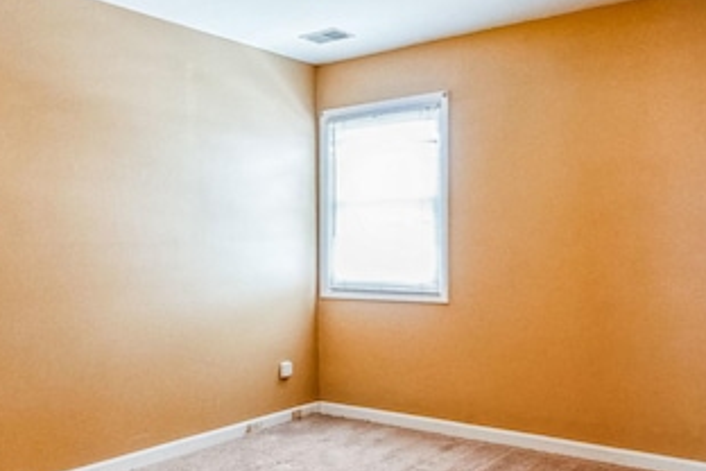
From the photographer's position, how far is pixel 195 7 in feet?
13.2

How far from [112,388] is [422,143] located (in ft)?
8.08

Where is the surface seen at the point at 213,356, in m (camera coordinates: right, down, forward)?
(-0.88, 0.78, 4.46)

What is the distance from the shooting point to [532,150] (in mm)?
4168

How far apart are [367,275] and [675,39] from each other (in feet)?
8.28

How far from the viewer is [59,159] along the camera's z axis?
12.3 feet

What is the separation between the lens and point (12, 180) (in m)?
3.56

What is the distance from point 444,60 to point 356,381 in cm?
235

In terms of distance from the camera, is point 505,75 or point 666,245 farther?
point 505,75

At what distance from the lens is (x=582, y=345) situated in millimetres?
3937

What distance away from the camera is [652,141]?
3.70 metres

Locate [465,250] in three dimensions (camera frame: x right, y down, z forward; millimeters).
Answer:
(743, 97, 4453)

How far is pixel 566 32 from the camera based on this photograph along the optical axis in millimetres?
4030

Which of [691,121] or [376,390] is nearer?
[691,121]

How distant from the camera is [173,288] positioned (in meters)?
4.26

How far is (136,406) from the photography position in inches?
160

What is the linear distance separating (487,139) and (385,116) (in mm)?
836

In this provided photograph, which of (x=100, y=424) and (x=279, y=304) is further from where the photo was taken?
(x=279, y=304)

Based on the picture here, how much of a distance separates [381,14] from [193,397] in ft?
8.52

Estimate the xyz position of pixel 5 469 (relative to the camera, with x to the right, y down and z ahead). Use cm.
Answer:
(-169, 115, 349)

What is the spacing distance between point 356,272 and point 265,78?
152 cm
